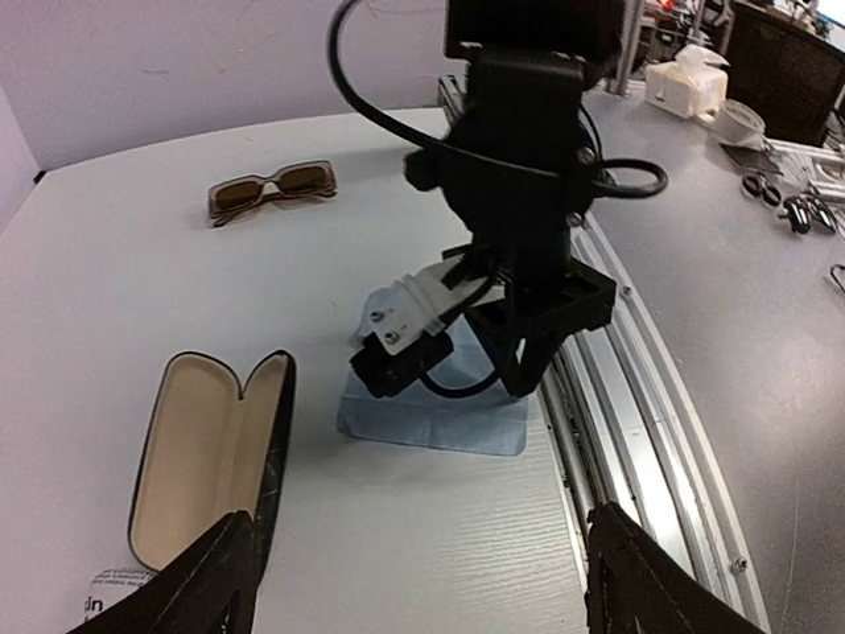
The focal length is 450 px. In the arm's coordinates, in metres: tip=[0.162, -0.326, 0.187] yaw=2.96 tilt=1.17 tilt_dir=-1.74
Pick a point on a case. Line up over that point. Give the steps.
Case: pixel (215, 452)
Where the gripper would land: (421, 604)
Gap right in the image ~ -0.142 m
Gap up in the image ~ 0.093 m
Image right, in the arm's axes = (cos(yaw), sin(yaw)) = (cos(2.96), sin(2.96)) = (-0.984, 0.181)
Image up, in the arm's axes = (-sin(yaw), cos(yaw)) = (-0.181, -0.984)
Move = gap right * image right + gap up * image up = -0.142 * (-0.984, 0.181) + 0.093 * (-0.181, -0.984) = (0.123, -0.117) m
Target = tip + move = (0.162, -0.326) + (0.123, -0.117) = (0.285, -0.443) m
Distance to move = sqrt(0.123**2 + (-0.117)**2) = 0.170 m
Lined up before the move (within 0.02 m)? 0.170 >= 0.02, so no
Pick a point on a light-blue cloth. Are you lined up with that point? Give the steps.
Light-blue cloth: pixel (485, 423)
Where the gripper would land: (421, 604)
Gap right in the image ~ 0.045 m
Gap up in the image ~ 0.124 m
Image right, in the arm's axes = (cos(yaw), sin(yaw)) = (cos(2.96), sin(2.96)) = (-0.984, 0.181)
Image up, in the arm's axes = (-sin(yaw), cos(yaw)) = (-0.181, -0.984)
Move = gap right * image right + gap up * image up = 0.045 * (-0.984, 0.181) + 0.124 * (-0.181, -0.984) = (-0.067, -0.114) m
Target = tip + move = (0.162, -0.326) + (-0.067, -0.114) = (0.095, -0.440) m
Distance to move = sqrt((-0.067)**2 + (-0.114)**2) = 0.132 m
Lined up (within 0.02 m)? 0.132 >= 0.02, so no
